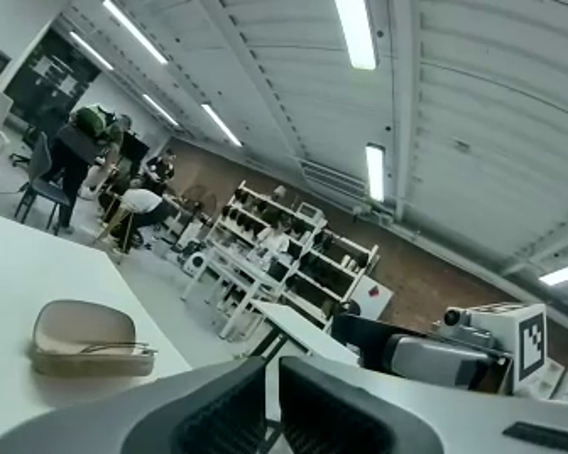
Prompt: Between point <344, 75> and point <469, 216>, which is at greater depth?
Response: Point <469, 216>.

Prompt: How far away from the viewer does point <58, 56> sit in m? Roughly is fine.
Response: 3.2 meters.

Prompt: Quick one: point <97, 316> nearer the lens than point <403, 152>?
Response: Yep.

Prompt: how far away is point <97, 316> from point <469, 216>
In m, please. Roughly is fine.
Response: 4.1 meters.

Prompt: From this vantage point, how far off is point <305, 64> in m? Roughly is fine.
Response: 2.6 meters.

Prompt: What's the depth of point <315, 115> in this frame in m? Roughly is fine.
Response: 3.4 meters.

